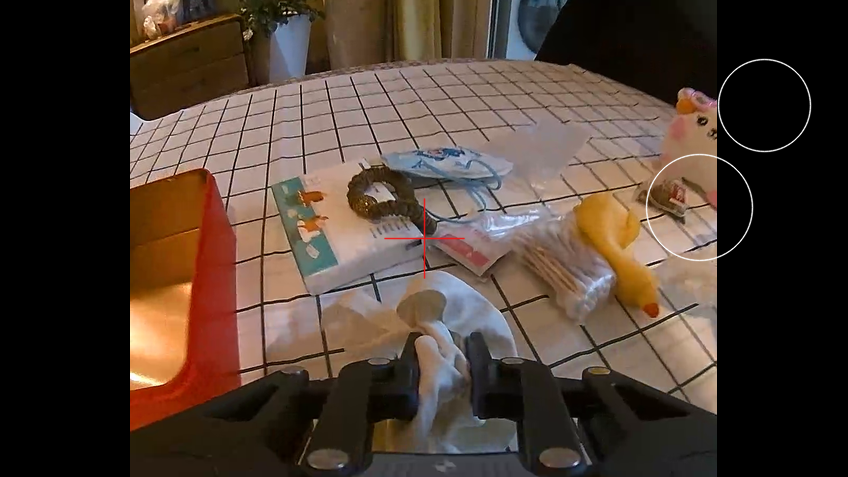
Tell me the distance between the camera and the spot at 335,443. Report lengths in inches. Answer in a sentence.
The depth is 2.5 inches.
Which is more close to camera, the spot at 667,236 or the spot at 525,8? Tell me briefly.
The spot at 667,236, it seems.
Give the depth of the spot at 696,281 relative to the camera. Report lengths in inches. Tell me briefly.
8.7 inches or so.
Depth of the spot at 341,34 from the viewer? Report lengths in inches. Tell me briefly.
61.9 inches from the camera.
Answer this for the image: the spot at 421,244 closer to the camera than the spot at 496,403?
no
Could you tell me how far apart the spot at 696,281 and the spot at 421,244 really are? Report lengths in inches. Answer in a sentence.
The distance is about 7.6 inches.
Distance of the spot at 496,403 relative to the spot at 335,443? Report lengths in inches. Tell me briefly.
Approximately 1.7 inches.
